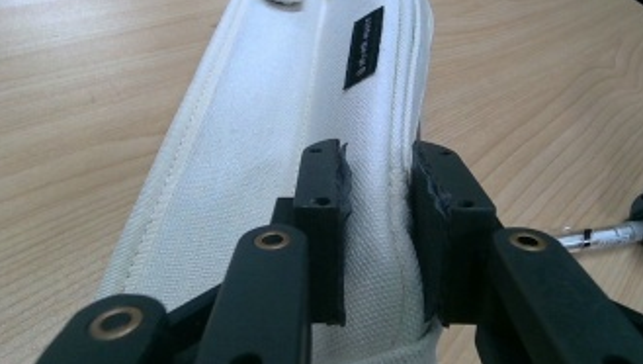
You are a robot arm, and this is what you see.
How far away does the spot at (282, 181) sit from the point where this was shot?
7.4 inches
How far away does the white cloth near (278, 114) sit from the point where this was shot?
8.2 inches
How far away does the spot at (466, 108) sit from the point where this was shot?
10.5 inches
How far away does the spot at (210, 198) sit from the point where this was shot?
7.0 inches
How far away does the spot at (493, 92) sit from the point where this was shot?
11.2 inches
